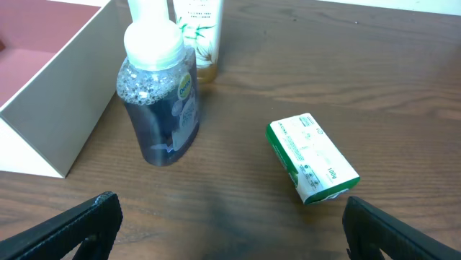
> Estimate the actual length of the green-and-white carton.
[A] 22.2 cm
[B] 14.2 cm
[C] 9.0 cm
C
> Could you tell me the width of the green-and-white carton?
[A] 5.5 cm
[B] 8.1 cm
A
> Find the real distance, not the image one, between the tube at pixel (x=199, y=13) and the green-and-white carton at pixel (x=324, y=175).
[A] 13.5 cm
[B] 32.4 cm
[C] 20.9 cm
C
